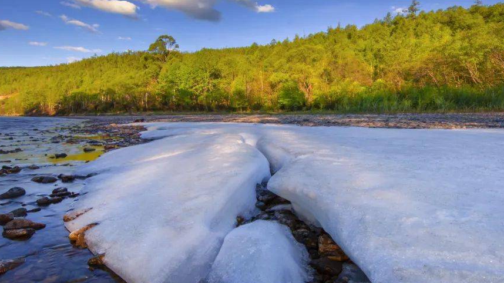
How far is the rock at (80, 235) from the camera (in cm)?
332.0
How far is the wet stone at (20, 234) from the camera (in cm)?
346.7
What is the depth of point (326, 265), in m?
2.50
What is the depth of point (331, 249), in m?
2.67
